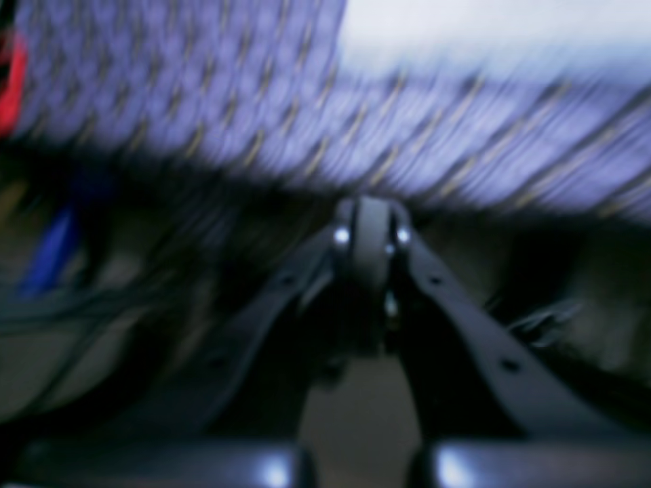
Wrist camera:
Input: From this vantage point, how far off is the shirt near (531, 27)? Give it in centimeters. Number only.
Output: 16.8
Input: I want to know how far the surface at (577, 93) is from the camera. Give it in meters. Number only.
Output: 0.158
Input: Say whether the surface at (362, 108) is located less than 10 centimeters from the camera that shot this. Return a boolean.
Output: False
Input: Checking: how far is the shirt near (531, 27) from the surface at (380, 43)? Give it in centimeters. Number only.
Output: 7.4
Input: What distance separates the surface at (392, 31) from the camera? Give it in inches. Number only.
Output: 7.5
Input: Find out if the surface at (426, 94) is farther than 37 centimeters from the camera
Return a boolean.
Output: False
